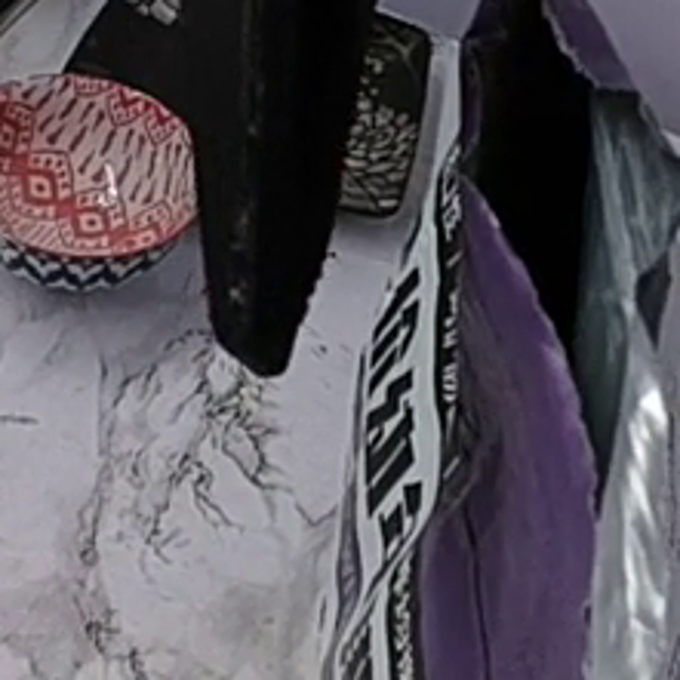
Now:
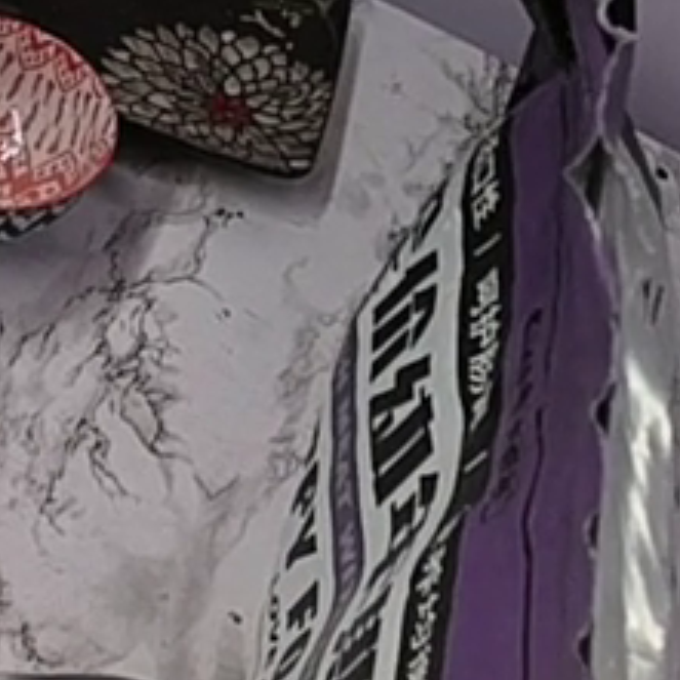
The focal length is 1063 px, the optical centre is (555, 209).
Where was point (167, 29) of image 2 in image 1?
hidden
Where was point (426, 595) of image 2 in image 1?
moved
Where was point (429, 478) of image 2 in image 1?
moved
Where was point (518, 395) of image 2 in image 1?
moved
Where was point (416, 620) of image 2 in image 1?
moved
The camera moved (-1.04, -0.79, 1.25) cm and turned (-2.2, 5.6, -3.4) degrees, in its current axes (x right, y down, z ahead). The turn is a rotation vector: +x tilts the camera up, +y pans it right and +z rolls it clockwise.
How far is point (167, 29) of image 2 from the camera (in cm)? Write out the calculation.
Match in image 1: hidden, so can't triangulate
Depth ≈ 55.9 cm
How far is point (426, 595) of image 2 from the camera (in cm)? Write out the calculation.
Match in image 1: it moved, so can't triangulate
Depth ≈ 14.9 cm
